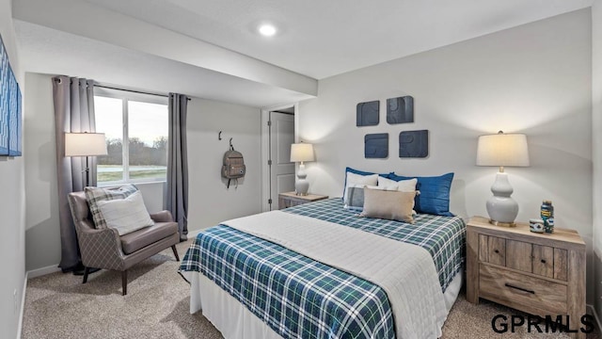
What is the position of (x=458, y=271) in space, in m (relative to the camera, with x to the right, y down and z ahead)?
(1.34, 0.87, 2.22)

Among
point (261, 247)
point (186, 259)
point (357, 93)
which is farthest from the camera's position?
point (357, 93)

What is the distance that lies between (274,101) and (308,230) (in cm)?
273

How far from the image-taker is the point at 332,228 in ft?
7.00

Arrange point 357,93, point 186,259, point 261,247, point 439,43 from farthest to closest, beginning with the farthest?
point 357,93 → point 439,43 → point 186,259 → point 261,247

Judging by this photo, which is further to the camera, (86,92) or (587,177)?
(86,92)

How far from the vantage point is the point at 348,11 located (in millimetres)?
2105

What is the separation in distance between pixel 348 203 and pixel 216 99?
2.62 metres

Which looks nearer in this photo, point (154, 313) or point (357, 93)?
point (154, 313)

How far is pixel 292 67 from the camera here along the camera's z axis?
11.1ft

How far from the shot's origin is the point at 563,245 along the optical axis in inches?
72.1

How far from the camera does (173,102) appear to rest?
3637 millimetres

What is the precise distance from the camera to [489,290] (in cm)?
214

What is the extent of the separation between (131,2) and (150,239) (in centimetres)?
211

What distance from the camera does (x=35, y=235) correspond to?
272cm

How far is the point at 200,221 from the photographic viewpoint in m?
4.10

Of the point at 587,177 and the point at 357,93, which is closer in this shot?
the point at 587,177

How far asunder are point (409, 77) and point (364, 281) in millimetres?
2561

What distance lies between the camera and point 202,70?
2.66 meters

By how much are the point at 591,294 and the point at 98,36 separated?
433cm

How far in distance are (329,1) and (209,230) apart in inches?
79.0

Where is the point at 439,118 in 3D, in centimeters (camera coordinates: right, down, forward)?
(152, -56, 286)

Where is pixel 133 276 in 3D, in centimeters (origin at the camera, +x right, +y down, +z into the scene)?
(-175, 111, 272)
